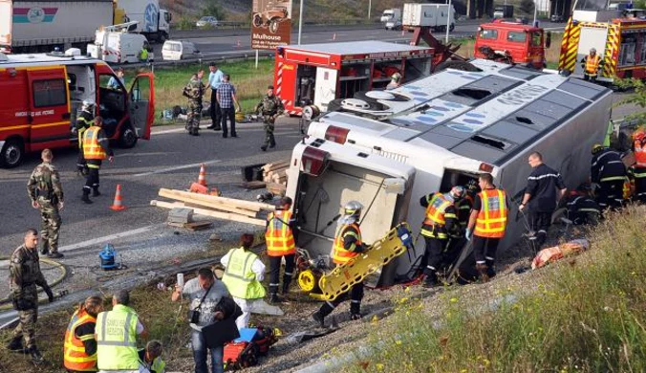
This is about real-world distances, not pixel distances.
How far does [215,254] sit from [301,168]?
7.40 feet

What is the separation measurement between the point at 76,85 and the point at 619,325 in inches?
576

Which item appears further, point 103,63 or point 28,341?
point 103,63

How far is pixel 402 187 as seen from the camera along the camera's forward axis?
1185cm

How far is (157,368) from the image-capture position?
8664 millimetres

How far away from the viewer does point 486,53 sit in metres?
29.1

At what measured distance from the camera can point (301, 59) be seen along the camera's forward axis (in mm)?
22391

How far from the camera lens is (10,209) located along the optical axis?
15172mm

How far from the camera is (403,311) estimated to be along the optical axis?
303 inches

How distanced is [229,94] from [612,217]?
1073 cm

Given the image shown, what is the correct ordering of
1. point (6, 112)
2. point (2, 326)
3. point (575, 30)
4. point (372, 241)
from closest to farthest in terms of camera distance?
point (2, 326), point (372, 241), point (6, 112), point (575, 30)

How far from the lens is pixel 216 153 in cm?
2039

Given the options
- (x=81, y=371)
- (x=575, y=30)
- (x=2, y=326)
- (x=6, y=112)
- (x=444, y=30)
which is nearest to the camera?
(x=81, y=371)

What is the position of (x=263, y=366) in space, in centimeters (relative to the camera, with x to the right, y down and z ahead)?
(-65, 195, 998)

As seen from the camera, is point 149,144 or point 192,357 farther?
point 149,144

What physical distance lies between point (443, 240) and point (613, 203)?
14.8 feet

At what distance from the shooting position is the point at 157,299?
11953mm

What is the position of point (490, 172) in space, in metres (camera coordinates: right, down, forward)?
(2.23, -0.18, 12.27)

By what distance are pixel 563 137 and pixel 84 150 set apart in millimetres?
8095

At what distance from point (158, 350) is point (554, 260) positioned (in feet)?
18.6

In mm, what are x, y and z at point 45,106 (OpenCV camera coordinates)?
(-5353, -1539, 17766)

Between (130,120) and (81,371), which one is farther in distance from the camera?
(130,120)

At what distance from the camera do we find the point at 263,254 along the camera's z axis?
14.1 metres
